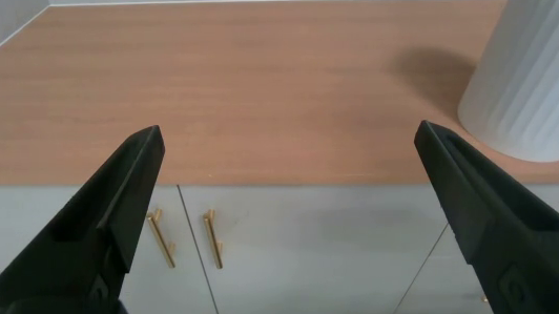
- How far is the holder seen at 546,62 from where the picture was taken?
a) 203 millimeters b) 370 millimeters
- b)
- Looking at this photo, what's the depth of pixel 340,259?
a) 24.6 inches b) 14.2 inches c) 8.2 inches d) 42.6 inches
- a)
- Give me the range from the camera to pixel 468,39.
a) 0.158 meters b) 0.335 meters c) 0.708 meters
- c)
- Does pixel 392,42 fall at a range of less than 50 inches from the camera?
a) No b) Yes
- b)
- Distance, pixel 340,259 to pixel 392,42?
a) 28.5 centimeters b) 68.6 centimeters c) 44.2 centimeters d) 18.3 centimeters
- c)
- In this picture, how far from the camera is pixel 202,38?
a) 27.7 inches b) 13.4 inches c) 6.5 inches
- a)
